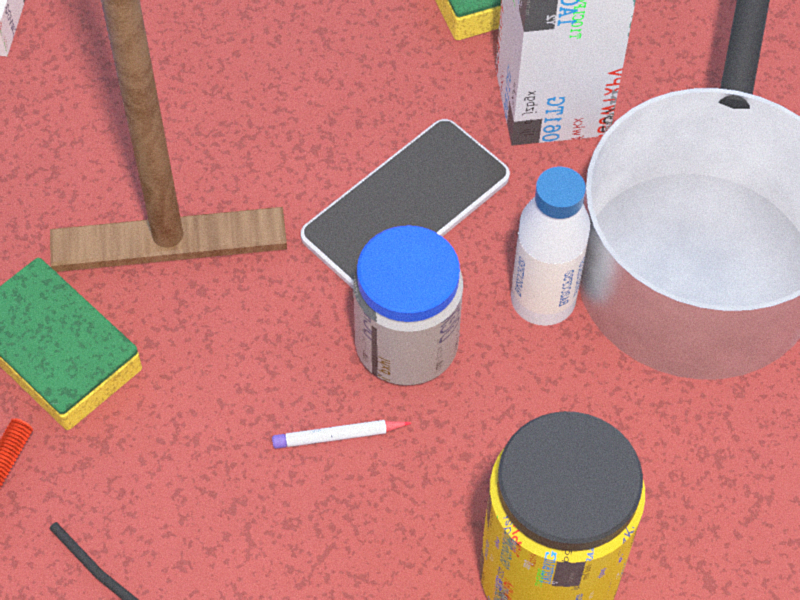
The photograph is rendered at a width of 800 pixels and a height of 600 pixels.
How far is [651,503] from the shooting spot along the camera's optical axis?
3.543 feet

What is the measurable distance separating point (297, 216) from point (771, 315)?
33.5 centimetres

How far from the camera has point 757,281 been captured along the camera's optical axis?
1159 millimetres

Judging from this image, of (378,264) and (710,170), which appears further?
(710,170)

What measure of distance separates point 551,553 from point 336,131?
415mm

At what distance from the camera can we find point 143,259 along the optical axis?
1.161m

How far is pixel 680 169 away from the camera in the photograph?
47.20 inches

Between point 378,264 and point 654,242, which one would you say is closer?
point 378,264

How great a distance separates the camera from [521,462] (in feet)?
3.063

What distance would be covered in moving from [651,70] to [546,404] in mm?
289

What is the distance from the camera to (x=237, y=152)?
121.5 centimetres

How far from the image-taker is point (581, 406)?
1114mm

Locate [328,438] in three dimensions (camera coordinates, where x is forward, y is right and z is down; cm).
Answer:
(109.4, -4.6, 8.9)

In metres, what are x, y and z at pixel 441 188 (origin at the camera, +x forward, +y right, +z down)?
(1.191, 0.029, -0.078)

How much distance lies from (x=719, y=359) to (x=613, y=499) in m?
0.211

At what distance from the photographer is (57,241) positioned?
3.811 feet

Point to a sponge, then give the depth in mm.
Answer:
[60,345], 1102 mm

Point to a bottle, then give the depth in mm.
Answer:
(551,248), 1064 mm

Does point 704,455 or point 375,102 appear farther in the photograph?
point 375,102
